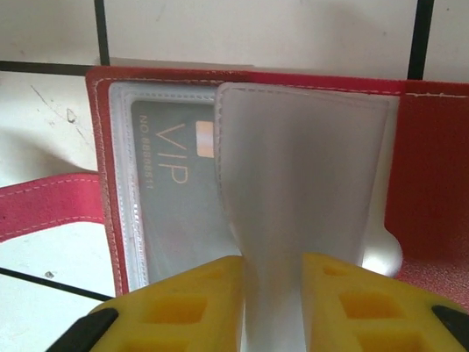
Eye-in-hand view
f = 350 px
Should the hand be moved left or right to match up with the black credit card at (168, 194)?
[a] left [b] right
a
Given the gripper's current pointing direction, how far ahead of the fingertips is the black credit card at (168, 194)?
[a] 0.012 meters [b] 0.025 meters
b
